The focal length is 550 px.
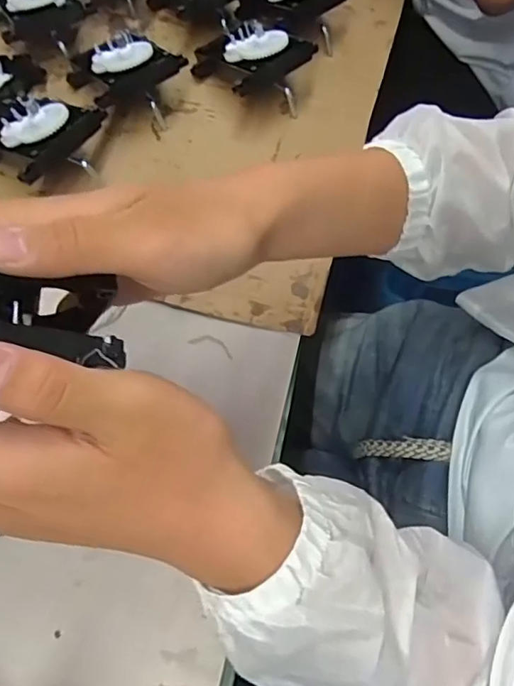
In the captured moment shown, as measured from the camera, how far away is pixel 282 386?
37.3cm

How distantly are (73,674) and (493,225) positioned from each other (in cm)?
34.8

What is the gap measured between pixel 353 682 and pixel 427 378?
290 mm

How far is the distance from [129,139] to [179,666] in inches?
15.09

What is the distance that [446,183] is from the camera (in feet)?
1.029

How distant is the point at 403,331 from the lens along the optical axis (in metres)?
0.522

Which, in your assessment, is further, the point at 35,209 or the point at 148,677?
the point at 148,677

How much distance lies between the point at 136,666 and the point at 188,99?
423 millimetres

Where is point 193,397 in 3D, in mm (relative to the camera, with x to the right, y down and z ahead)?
(-24, 21, 228)

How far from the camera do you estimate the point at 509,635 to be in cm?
28.6

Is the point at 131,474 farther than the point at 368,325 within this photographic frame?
No

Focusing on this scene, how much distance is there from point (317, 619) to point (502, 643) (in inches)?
4.58

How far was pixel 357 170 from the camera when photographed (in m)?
0.295

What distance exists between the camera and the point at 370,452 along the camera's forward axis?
460mm

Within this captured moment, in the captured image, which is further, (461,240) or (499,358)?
(499,358)

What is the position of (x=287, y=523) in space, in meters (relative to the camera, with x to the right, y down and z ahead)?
(0.014, 0.077, 0.247)

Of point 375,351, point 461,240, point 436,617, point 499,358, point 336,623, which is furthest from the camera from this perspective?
point 375,351

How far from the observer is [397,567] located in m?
0.285

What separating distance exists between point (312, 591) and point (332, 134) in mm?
358

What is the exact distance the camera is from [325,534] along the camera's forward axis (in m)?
0.258

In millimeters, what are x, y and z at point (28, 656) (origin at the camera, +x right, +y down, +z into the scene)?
(-120, 164, 325)

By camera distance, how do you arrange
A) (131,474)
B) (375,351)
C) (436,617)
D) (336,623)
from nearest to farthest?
(131,474) < (336,623) < (436,617) < (375,351)

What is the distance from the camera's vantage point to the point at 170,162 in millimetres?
451
